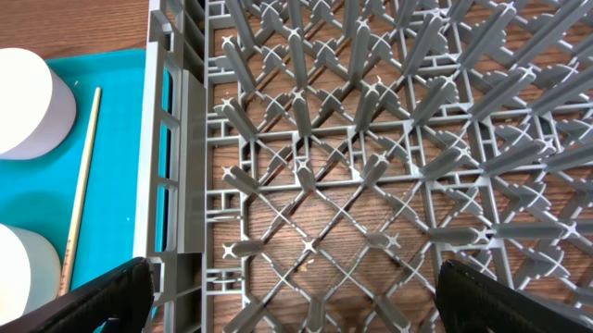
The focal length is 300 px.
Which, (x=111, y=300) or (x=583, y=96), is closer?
(x=111, y=300)

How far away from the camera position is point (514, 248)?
0.253m

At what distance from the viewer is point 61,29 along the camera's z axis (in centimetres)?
37.6

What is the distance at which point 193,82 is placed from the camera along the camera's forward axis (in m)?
0.277

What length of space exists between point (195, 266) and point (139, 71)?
23.1 cm

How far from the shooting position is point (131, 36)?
361 mm

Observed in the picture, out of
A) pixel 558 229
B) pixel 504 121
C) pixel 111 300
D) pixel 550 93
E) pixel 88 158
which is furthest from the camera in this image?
pixel 88 158

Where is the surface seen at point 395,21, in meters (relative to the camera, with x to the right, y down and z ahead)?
(0.103, -0.145, 0.302)

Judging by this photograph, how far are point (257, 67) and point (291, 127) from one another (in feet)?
0.270

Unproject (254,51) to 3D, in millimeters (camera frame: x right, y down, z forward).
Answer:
(-42, -122, 322)

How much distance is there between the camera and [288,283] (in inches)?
10.32

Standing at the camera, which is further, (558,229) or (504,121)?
(504,121)

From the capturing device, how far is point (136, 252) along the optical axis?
193mm

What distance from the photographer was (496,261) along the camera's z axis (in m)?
0.251

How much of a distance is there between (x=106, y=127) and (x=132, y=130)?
0.033 metres

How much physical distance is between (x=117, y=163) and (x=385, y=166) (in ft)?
0.902

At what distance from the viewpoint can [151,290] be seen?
0.315ft
